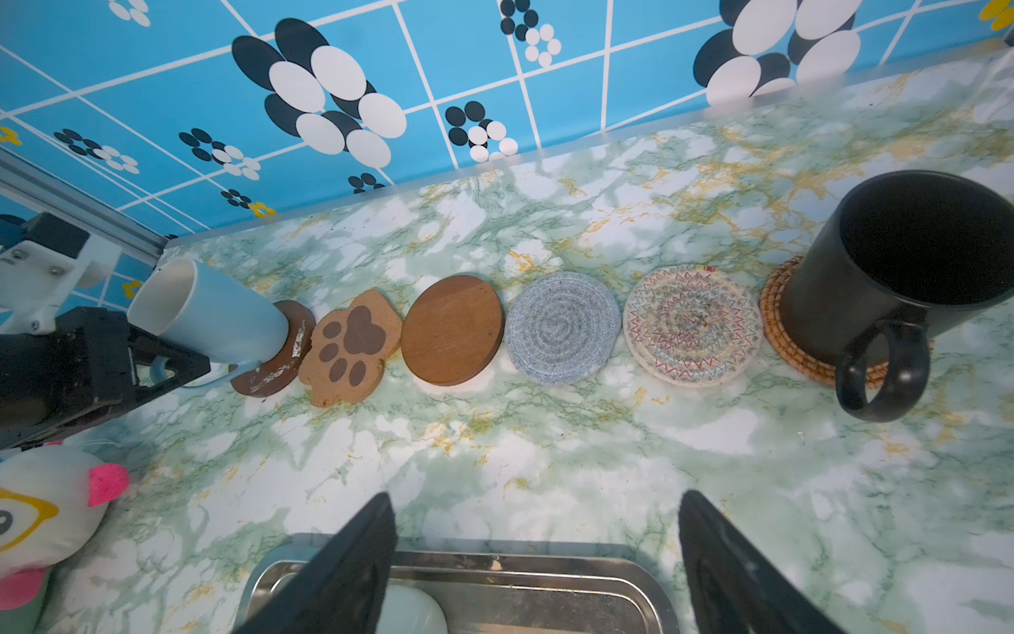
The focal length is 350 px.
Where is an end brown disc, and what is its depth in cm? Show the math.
Position in the image: (452, 333)
Edge pixels: (427, 381), (479, 279)
Size in pixels = sqrt((479 - 427)^2 + (381 - 279)^2) = 114 px
Physical size ≈ 10.9 cm
Distance from the camera = focal length * physical size / size in pixels = 350 * 10.9 / 114 = 33.5 cm
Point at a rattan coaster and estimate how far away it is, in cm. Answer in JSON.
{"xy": [815, 368], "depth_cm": 26.1}
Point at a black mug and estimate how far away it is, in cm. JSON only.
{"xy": [906, 265], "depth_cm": 24.0}
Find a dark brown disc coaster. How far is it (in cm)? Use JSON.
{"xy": [262, 381], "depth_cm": 39.6}
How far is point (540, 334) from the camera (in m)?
0.330
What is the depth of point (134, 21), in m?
0.358
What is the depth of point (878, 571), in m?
0.212
